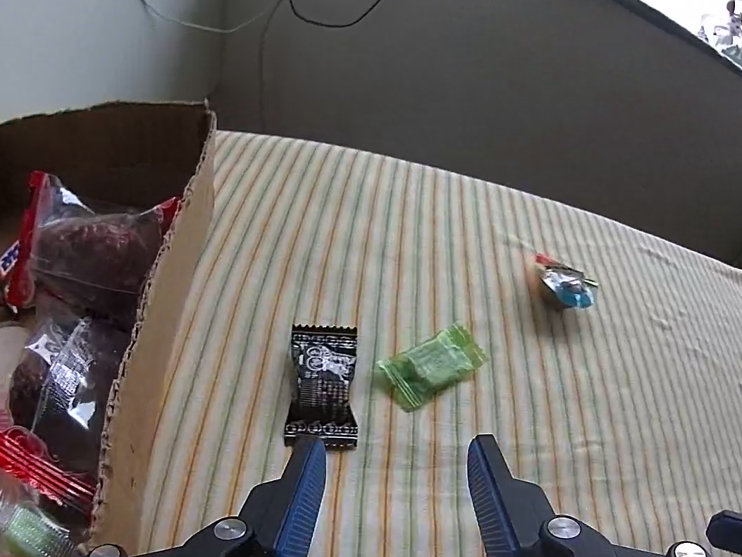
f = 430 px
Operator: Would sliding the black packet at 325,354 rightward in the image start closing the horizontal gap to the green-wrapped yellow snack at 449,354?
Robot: yes
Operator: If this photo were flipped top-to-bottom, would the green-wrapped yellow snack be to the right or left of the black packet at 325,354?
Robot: right
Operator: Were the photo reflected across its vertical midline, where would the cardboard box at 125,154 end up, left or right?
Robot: right
